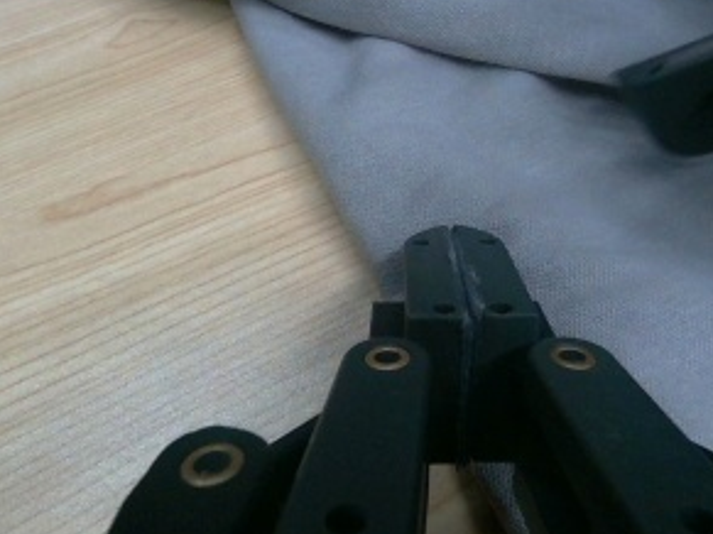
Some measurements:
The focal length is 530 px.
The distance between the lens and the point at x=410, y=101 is 130 mm.
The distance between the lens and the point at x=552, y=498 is 68 mm.
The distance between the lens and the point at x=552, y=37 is 139 mm.
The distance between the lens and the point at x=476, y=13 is 140 mm.
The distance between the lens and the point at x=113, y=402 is 110 mm.
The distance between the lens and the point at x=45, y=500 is 102 mm.
